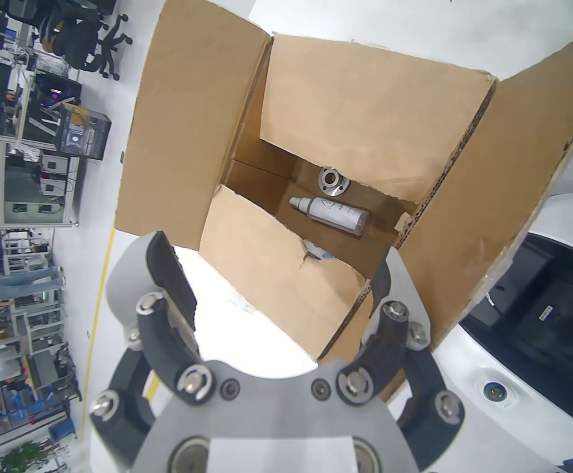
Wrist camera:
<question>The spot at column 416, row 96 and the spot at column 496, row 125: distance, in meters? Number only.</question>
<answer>0.072</answer>
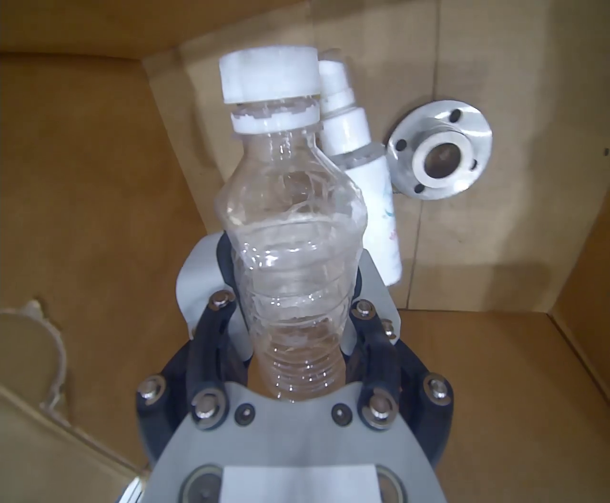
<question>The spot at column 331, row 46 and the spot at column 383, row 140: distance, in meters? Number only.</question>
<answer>0.060</answer>
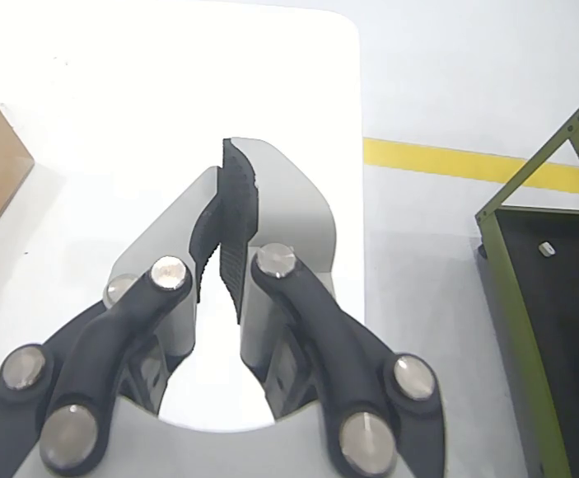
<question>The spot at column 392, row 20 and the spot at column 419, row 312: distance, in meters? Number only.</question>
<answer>1.167</answer>
